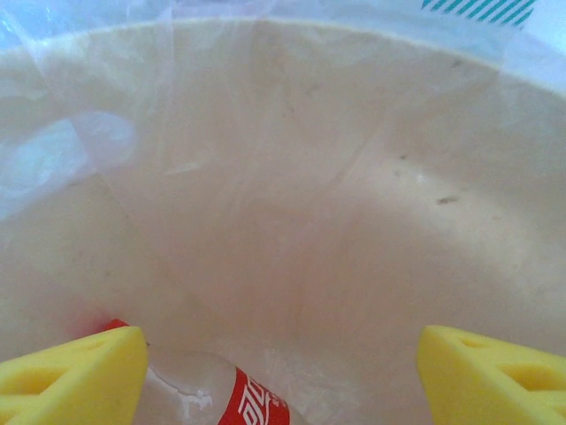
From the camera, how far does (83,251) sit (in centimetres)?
16.5

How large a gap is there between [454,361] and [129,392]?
0.249 ft

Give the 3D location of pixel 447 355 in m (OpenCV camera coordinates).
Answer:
(0.038, 0.032, 0.077)

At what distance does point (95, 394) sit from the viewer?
0.069 metres

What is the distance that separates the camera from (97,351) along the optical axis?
7.5 cm

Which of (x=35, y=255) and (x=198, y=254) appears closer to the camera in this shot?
(x=35, y=255)

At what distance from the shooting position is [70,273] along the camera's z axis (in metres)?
0.166

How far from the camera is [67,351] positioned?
0.075 meters

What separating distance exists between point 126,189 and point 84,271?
4.7cm

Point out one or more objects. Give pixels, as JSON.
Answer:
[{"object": "red-label bottle", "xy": [256, 403]}]

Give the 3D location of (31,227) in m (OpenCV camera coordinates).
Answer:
(-0.101, 0.006, 0.141)

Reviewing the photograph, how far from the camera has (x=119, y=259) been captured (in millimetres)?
183

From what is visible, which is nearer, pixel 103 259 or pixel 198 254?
pixel 103 259

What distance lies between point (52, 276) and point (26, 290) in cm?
1.1

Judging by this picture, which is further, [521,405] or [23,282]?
[23,282]

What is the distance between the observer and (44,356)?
7.3cm

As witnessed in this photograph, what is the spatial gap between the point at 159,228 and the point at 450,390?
0.494 ft

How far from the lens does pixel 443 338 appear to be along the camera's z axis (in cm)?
8.0
